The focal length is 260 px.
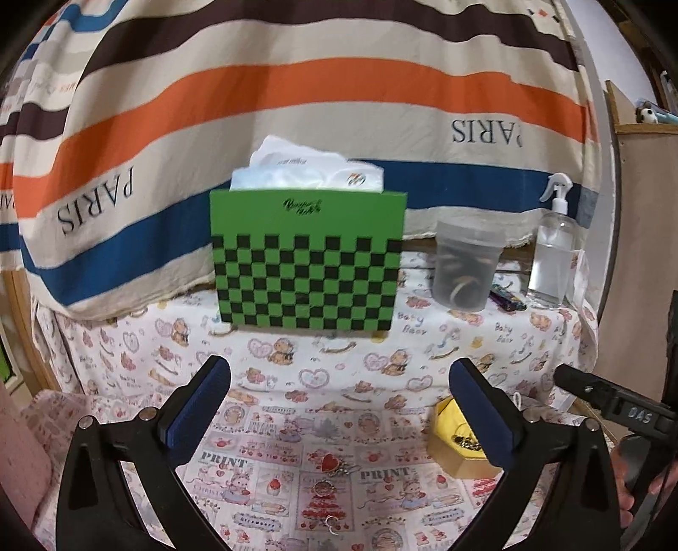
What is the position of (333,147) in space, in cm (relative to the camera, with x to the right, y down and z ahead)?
(-0.5, -17.0, 29.7)

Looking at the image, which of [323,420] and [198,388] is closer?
[198,388]

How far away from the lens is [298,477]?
214 millimetres

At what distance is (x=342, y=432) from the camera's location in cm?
28.0

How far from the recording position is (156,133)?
192 millimetres

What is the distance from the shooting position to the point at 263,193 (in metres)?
0.204

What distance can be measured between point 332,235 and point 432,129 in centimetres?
22.0

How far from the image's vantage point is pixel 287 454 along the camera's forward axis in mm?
242

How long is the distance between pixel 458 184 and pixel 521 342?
23.8cm

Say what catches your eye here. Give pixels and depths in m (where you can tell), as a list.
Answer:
- small ring (332, 521)
- clear spray bottle (553, 250)
- red heart brooch (333, 462): 0.236 m
- frosted plastic cup (466, 265): 0.280 m
- green checkered tissue box (307, 263): 0.227 m

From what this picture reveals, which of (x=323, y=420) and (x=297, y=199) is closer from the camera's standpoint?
(x=297, y=199)

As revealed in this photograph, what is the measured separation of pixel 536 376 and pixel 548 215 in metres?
0.262

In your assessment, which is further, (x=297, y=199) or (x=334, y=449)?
(x=334, y=449)

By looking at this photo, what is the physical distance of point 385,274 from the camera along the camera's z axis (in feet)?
0.760

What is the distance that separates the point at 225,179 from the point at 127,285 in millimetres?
177

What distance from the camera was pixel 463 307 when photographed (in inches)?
11.66

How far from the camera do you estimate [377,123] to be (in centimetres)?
27.8

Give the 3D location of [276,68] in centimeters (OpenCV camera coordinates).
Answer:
(-7.7, -27.0, 23.9)
